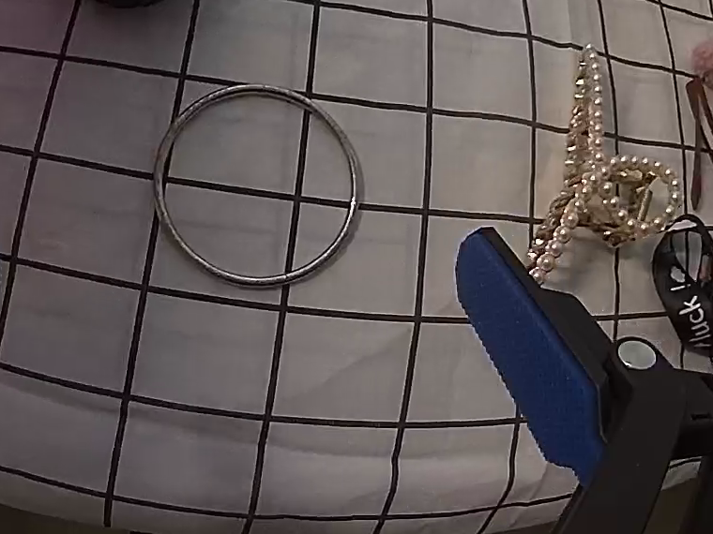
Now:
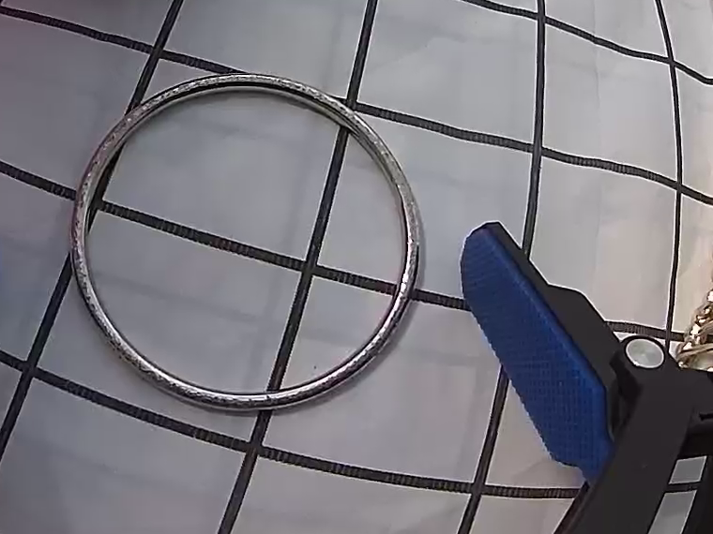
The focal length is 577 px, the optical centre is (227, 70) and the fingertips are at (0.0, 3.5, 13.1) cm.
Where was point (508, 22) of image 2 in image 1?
[407, 25]
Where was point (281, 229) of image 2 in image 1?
[277, 177]
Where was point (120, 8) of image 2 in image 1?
[151, 48]
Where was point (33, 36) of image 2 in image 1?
[96, 75]
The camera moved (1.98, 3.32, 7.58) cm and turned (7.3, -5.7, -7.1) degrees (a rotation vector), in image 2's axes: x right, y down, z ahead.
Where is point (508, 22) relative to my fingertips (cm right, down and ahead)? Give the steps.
In image 1: (407, 25)
Lens distortion: noticeable, but triangulation still works here
Corrected for the turn = (407, 25) rotated by (-7.3, 5.7, 7.1) degrees = (472, 125)
Parallax in y = 125 − 22 = 103 px
Pixels from centre = 125 − 70 = 55 px
Depth = (focal length × move down − pixels from centre × move ahead) ÷ parallax = (577 × 3.32 − 55 × 7.58) ÷ 103 = (1915.64 − 416.9) ÷ 103 = 1498.74 ÷ 103 = 14.6 cm
Right of the camera ≈ 7.8 cm
Down from the camera ≈ -1.3 cm
Offset = (right, down, depth) − fingertips = (7.8, -1.3, 14.6) − (0.0, 3.5, 13.1) = (7.8, -4.8, 1.5) cm
Between the fingers? no
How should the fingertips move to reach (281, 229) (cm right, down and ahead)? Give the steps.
In image 1: (277, 177)
Lens distortion: small
Corrected for the turn = (277, 177) rotated by (-7.3, 5.7, 7.1) degrees = (319, 266)
Parallax in x = 319 − 281 = 38 px
Pixels from centre = 319 − 227 = 92 px
Depth = (focal length × move right − pixels from centre × move ahead) ÷ parallax = (577 × 1.98 − 92 × 7.58) ÷ 38 = (1142.46 − 697.36) ÷ 38 = 445.1 ÷ 38 = 11.7 cm
Right of the camera = (x − centre x) × depth ÷ focal length = (281 − 227) × 11.7 ÷ 577 = 1.1 cm
Down from the camera = (y − centre y) × depth ÷ focal length = (229 − 70) × 11.7 ÷ 577 = 3.2 cm
Offset = (right, down, depth) − fingertips = (1.1, 3.2, 11.7) − (0.0, 3.5, 13.1) = (1.1, -0.3, -1.4) cm
Between the fingers? yes
